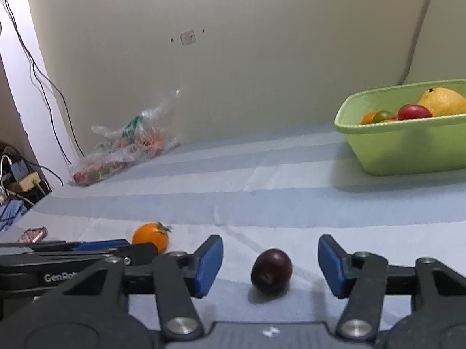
### With x increasing rightward in the image, would sorting the list [the large yellow fruit at <441, 101>, the small dark round plum at <272, 268>] by descending x leave it unchanged?
yes

### Someone directly in front of the camera, looking back at it, wants to face the light green basket at <454, 142>. Should they turn right or left?
left

### Sweeping across the image from its right edge, which of the large yellow fruit at <441, 101> or the small dark round plum at <272, 268> would the gripper draw level with first?
the large yellow fruit

### In a top-bottom mirrored copy of this photo, which side shows the light green basket at <454, 142>, right or left?
right

